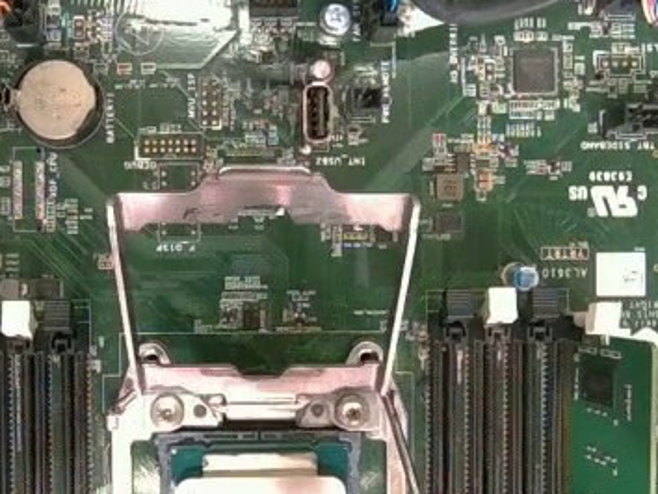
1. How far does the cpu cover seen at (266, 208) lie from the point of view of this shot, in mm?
About 189 mm
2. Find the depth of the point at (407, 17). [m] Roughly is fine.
About 0.19 m
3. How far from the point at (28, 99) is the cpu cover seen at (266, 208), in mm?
About 65 mm
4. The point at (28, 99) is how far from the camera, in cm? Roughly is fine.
About 18 cm
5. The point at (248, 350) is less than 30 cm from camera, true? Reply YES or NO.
YES
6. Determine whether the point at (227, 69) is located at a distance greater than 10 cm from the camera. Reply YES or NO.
YES
